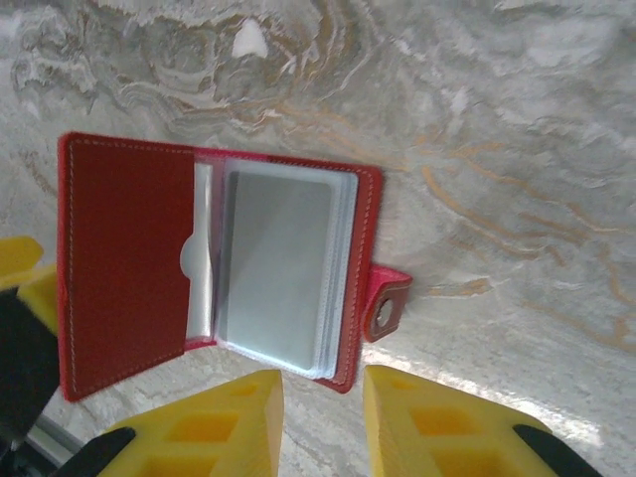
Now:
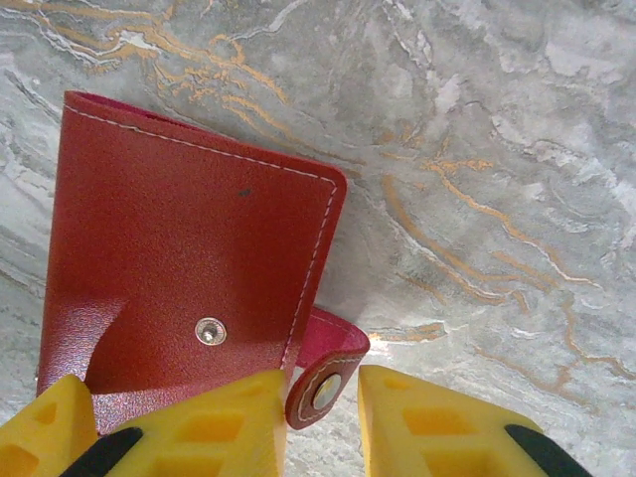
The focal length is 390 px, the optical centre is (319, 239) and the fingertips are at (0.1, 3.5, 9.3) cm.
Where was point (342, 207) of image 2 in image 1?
[384, 192]
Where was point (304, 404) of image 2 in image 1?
[373, 323]
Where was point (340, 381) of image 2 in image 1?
[392, 305]
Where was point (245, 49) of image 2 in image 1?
[328, 103]
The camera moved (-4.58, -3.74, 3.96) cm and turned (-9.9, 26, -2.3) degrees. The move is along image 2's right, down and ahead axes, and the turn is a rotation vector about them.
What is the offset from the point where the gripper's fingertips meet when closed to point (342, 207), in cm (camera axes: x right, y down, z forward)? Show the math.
Match in image 1: (384, 192)
Lens distortion: small
Without the rotation = (384, 192) rotated by (9.9, -26, 2.3) degrees = (205, 117)
Disparity in x = 205 - 342 = -137 px
Pixels from centre = 205 - 319 = -114 px
Depth = (focal length * move right - pixels from centre * move ahead) / disparity = (390 * (-4.58) - (-114) * 3.96) / (-137) = (-1786.2 - (-451.44)) / (-137) = -1334.76 / (-137) = 9.7 cm
Right of the camera = (x - centre x) * depth / focal length = (342 - 319) * 9.7 / 390 = 0.6 cm
Down from the camera = (y - centre y) * depth / focal length = (207 - 239) * 9.7 / 390 = -0.8 cm
Offset = (right, down, depth) - fingertips = (0.6, -0.8, 9.7) - (0.1, 3.5, 9.3) = (0.5, -4.3, 0.4) cm
Would the fingertips close on that exact spot? no
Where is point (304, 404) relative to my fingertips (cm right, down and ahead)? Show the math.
Match in image 1: (373, 323)
Lens distortion: small
Without the rotation = (373, 323) rotated by (9.9, -26, 2.3) degrees = (190, 254)
Disparity in y = 254 - 404 = -150 px
Pixels from centre = 254 - 239 = 15 px
Depth = (focal length * move down - pixels from centre * move ahead) / disparity = (390 * (-3.74) - 15 * 3.96) / (-150) = (-1458.6 - 59.4) / (-150) = -1518 / (-150) = 10.1 cm
Right of the camera = (x - centre x) * depth / focal length = (304 - 319) * 10.1 / 390 = -0.4 cm
Down from the camera = (y - centre y) * depth / focal length = (404 - 239) * 10.1 / 390 = 4.3 cm
Offset = (right, down, depth) - fingertips = (-0.4, 4.3, 10.1) - (0.1, 3.5, 9.3) = (-0.5, 0.8, 0.8) cm
Would the fingertips close on that exact spot? maybe
